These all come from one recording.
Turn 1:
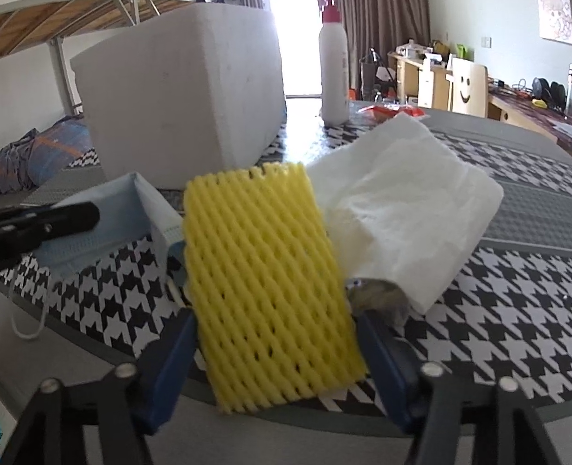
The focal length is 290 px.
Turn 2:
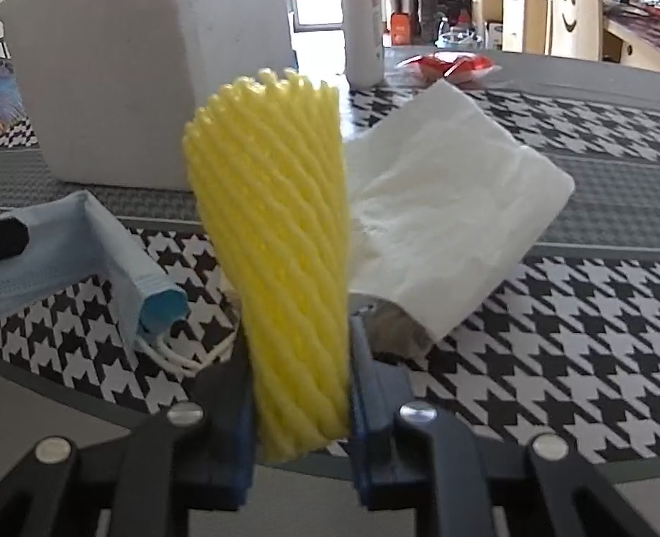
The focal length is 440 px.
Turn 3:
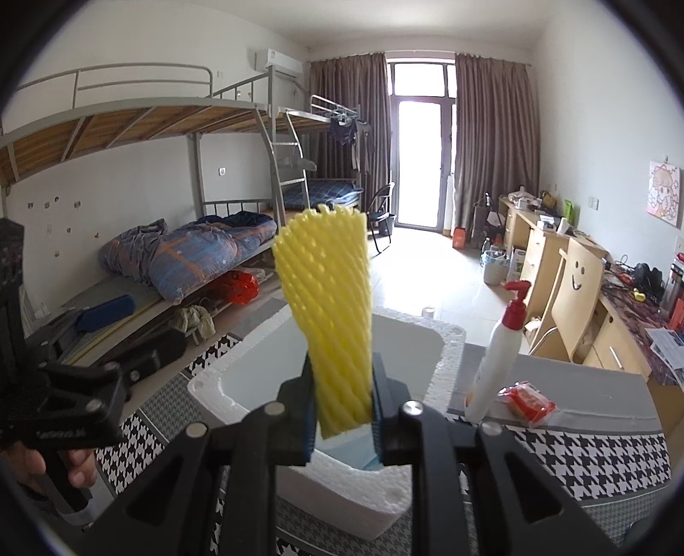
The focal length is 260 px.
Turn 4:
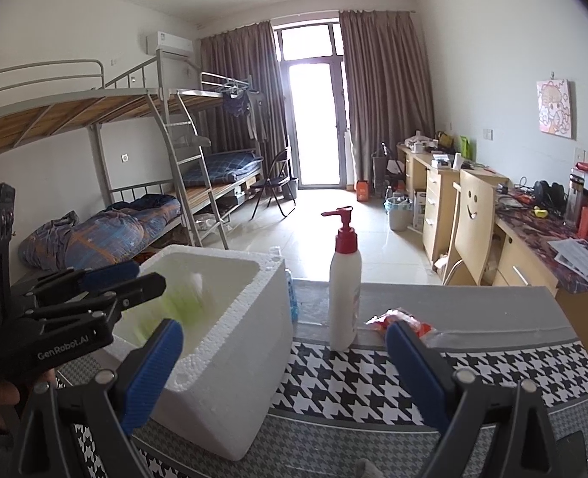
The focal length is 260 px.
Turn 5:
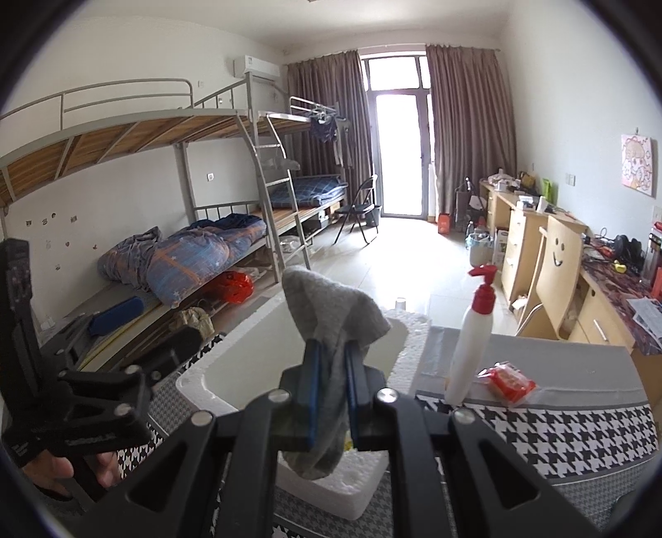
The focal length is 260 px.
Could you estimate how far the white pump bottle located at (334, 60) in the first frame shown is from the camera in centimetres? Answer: 31.6
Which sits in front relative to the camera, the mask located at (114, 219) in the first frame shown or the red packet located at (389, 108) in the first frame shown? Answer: mask
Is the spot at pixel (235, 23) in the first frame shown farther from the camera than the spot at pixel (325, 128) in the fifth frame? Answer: No.
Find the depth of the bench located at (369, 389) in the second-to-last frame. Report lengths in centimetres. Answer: 27.7
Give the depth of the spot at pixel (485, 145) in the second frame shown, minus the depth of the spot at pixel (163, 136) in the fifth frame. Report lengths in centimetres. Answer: -122.8
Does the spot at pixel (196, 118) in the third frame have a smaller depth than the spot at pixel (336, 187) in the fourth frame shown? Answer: Yes.
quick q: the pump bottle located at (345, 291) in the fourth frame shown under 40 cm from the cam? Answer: Yes.
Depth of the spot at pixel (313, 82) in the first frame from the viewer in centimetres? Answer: 352.5
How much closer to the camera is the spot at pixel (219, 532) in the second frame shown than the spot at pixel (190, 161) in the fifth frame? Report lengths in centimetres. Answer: 200.0
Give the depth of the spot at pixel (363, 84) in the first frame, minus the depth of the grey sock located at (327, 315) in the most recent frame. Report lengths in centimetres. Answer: 274.2
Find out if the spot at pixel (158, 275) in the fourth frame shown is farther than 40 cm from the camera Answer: No.
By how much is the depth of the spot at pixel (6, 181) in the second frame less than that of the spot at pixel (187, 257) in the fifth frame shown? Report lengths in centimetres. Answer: 85.9
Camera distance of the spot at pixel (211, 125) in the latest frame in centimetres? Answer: 158.0
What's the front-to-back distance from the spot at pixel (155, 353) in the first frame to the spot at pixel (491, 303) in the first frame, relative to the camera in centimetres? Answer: 5.2
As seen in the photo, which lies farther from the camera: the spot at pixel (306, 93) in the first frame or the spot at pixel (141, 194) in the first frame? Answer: spot at pixel (306, 93) in the first frame
